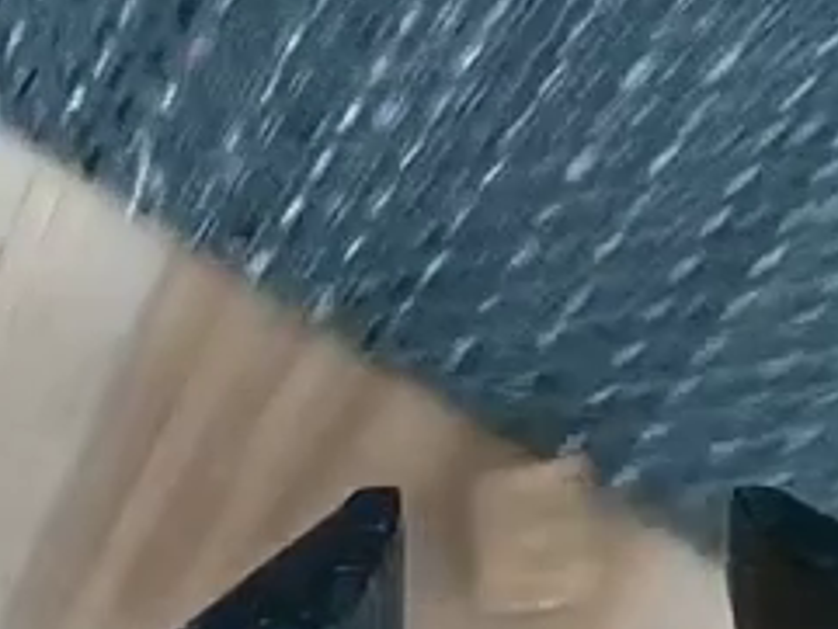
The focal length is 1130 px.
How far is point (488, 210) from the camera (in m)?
0.122
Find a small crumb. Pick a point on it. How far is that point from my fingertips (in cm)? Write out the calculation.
Where the fingertips would meet: at (571, 541), depth ≈ 11.0 cm
Small crumb: at (533, 536), depth ≈ 13.3 cm
Forward = object depth − fingertip depth = 13.3 − 11.0 = 2.3 cm
Right of the fingertips ≈ -0.2 cm
Down from the fingertips ≈ 0.4 cm
Distance = √(forward² + right² + down²) = √(2.3² + (-0.2)² + 0.4²) = 2.3 cm
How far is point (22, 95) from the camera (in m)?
0.115
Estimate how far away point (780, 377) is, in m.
0.130
